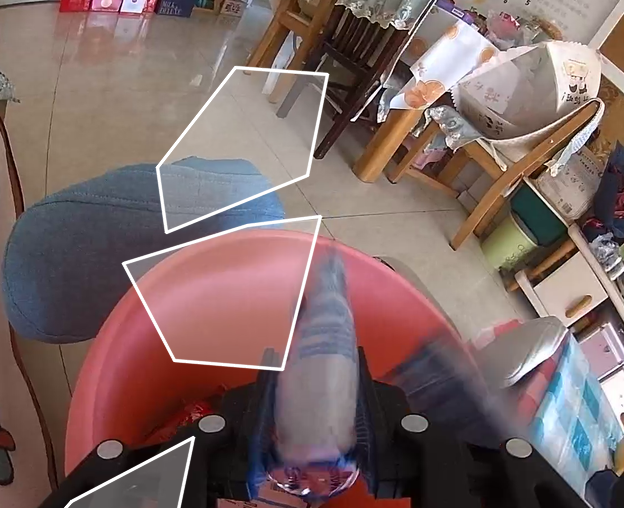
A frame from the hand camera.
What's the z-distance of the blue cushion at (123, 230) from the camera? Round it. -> Approximately 20 centimeters.
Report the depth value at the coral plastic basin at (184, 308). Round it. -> Its depth is about 17 centimeters.
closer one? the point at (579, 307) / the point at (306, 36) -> the point at (579, 307)
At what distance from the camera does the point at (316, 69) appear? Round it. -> Somewhere near 138 centimeters.
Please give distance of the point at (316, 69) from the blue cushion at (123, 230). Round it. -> About 143 centimeters apart.
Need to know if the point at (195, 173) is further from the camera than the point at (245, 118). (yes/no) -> no
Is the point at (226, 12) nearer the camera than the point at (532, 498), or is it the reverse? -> The point at (532, 498) is in front.
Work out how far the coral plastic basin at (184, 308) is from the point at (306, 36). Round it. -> ~154 centimeters
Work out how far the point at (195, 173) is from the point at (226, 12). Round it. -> Close to 329 centimeters.
